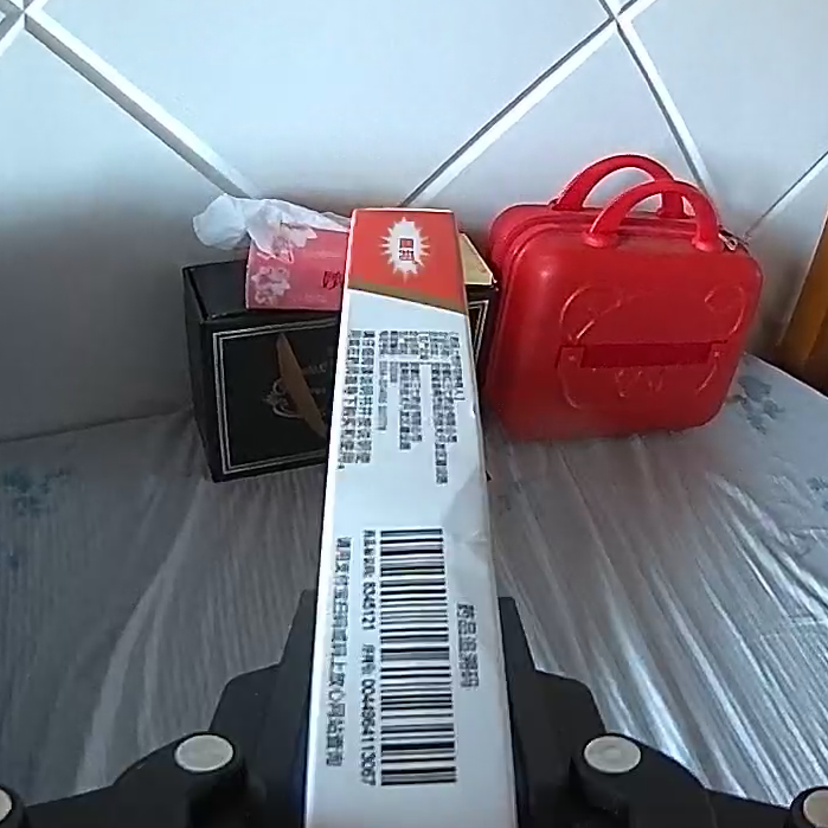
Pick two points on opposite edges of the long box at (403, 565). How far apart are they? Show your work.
Real size ≈ 2.2 cm
Edges: (321, 565), (492, 565)
Size in pixels = 492 - 321 = 171 px
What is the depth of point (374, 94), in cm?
64.9
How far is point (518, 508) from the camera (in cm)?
70.0
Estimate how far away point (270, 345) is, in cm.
61.4
